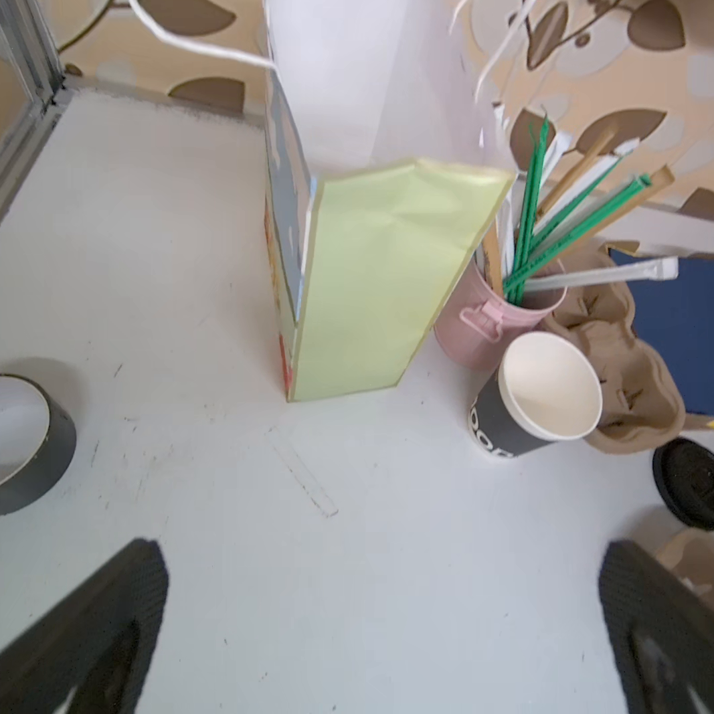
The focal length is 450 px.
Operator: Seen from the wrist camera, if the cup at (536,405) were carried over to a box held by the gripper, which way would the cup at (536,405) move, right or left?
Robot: left
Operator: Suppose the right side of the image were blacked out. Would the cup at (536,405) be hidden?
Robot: yes
